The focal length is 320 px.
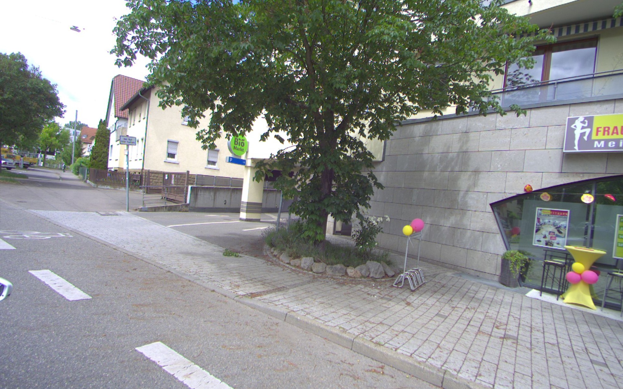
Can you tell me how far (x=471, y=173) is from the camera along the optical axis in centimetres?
868

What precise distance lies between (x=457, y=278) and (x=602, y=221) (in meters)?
3.16

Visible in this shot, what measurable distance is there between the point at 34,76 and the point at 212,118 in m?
18.1

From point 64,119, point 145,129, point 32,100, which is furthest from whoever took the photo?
point 145,129

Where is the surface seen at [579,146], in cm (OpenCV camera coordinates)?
(571, -116, 685)

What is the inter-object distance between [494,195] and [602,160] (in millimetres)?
2180

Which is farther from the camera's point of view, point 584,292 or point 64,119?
point 64,119

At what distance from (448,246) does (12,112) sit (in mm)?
23649

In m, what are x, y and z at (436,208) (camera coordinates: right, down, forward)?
(3.63, 0.15, 9.38)

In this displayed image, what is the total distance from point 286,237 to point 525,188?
5998mm

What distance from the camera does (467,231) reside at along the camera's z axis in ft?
28.5

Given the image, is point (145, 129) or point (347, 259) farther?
point (145, 129)

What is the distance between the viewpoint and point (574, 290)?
6.66 m

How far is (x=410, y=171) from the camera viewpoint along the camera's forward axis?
10.2 m

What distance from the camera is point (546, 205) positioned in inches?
297

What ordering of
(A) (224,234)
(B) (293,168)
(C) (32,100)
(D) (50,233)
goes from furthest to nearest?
1. (C) (32,100)
2. (A) (224,234)
3. (D) (50,233)
4. (B) (293,168)

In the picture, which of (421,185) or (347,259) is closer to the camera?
(347,259)

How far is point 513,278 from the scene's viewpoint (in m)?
7.47

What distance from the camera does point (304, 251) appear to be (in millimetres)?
7529

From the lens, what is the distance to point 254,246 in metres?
9.29

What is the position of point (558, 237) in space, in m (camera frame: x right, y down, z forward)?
(5.64, 0.75, 7.35)

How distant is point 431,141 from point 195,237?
7630 mm

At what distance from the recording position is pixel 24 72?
19.5 meters
